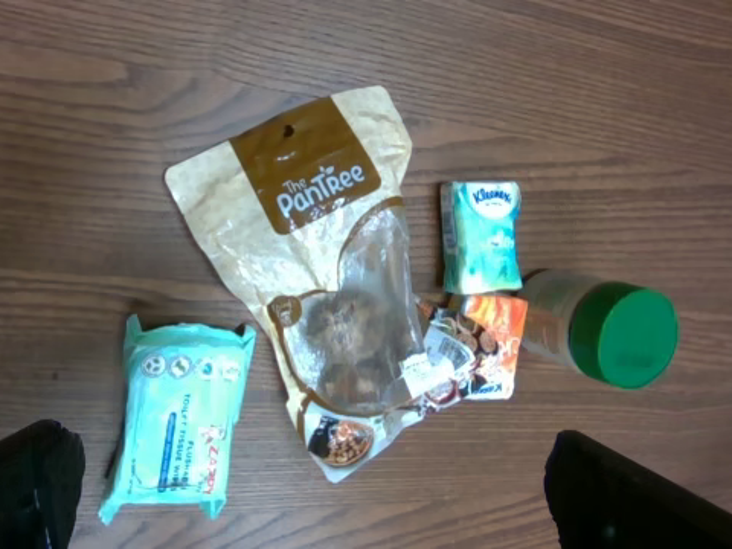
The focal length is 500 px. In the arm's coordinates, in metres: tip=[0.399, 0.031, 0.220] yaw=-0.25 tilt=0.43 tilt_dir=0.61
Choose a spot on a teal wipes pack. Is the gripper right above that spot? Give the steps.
Teal wipes pack: at (188, 359)
Spot straight below the gripper: (205, 282)
Error right in the picture ≈ -0.013 m
Error up in the picture ≈ -0.043 m
Picture right, in the arm's axes = (cos(yaw), sin(yaw)) = (cos(-0.25), sin(-0.25)) = (0.969, -0.247)
Picture up, in the arm's axes = (-sin(yaw), cos(yaw)) = (0.247, 0.969)
Move = error right · picture right + error up · picture up = -0.013 · (0.969, -0.247) + (-0.043) · (0.247, 0.969) = (-0.023, -0.038) m
New position = tip + move = (0.399, 0.031) + (-0.023, -0.038) = (0.376, -0.007) m
Length of the move = √((-0.023)² + (-0.038)²) = 0.044 m
Lined up (within 0.02 m)? 0.044 ≥ 0.02, so no
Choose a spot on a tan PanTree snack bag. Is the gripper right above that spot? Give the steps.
Tan PanTree snack bag: at (285, 195)
Spot straight below the gripper: (205, 282)
Error right in the picture ≈ 0.044 m
Error up in the picture ≈ 0.054 m
Picture right, in the arm's axes = (cos(yaw), sin(yaw)) = (cos(-0.25), sin(-0.25)) = (0.969, -0.247)
Picture up, in the arm's axes = (-sin(yaw), cos(yaw)) = (0.247, 0.969)
Move = error right · picture right + error up · picture up = 0.044 · (0.969, -0.247) + 0.054 · (0.247, 0.969) = (0.056, 0.041) m
New position = tip + move = (0.399, 0.031) + (0.056, 0.041) = (0.455, 0.072) m
Length of the move = √(0.056² + 0.041²) = 0.069 m
Lined up (within 0.02 m)? 0.069 ≥ 0.02, so no
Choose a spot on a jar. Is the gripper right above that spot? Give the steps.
Jar: at (601, 325)
Spot straight below the gripper: (205, 282)
Error right in the picture ≈ 0.230 m
Error up in the picture ≈ -0.022 m
Picture right, in the arm's axes = (cos(yaw), sin(yaw)) = (cos(-0.25), sin(-0.25)) = (0.969, -0.247)
Picture up, in the arm's axes = (-sin(yaw), cos(yaw)) = (0.247, 0.969)
Move = error right · picture right + error up · picture up = 0.230 · (0.969, -0.247) + (-0.022) · (0.247, 0.969) = (0.217, -0.078) m
New position = tip + move = (0.399, 0.031) + (0.217, -0.078) = (0.616, -0.047) m
Length of the move = √(0.217² + (-0.078)²) = 0.231 m
Lined up (within 0.02 m)? 0.231 ≥ 0.02, so no
